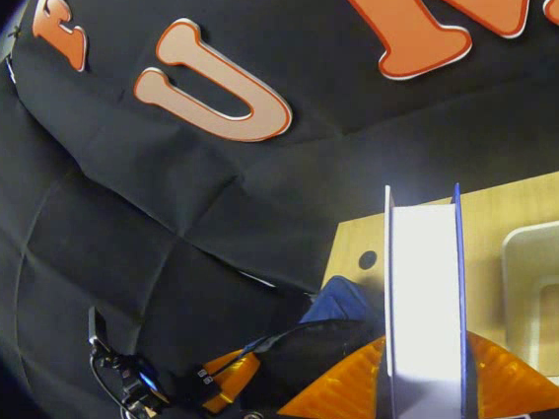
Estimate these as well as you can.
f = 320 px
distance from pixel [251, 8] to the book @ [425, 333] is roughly 0.396m
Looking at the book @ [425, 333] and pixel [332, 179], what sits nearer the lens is the book @ [425, 333].
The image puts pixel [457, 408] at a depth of 0.083m.
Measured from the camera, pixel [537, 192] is 0.449m away.
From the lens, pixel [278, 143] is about 0.578m away.
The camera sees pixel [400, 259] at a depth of 0.118m.
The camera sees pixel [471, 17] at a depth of 0.218m.
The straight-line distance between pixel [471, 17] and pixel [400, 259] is 0.295m.
